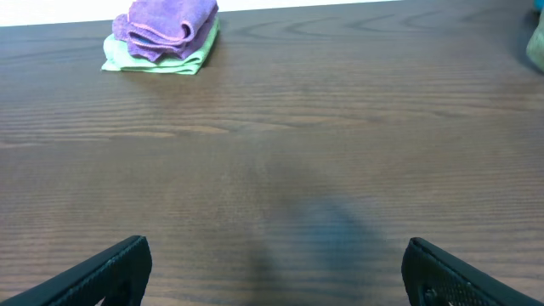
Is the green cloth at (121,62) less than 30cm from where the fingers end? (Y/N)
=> N.
